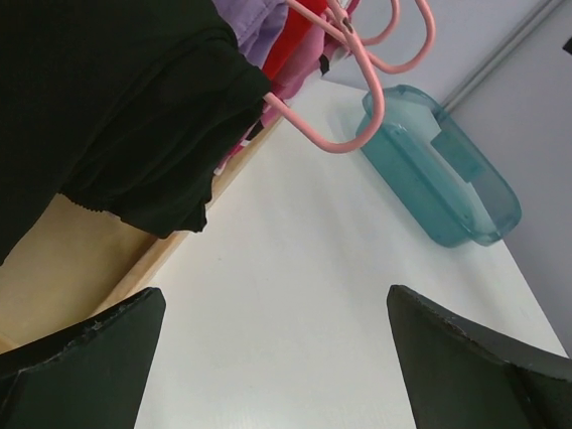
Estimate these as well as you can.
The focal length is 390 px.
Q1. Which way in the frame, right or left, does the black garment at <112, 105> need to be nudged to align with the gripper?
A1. Right

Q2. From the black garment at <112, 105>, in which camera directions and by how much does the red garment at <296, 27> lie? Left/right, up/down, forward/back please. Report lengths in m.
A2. Right: 0.083m / up: 0.069m / forward: 0.064m

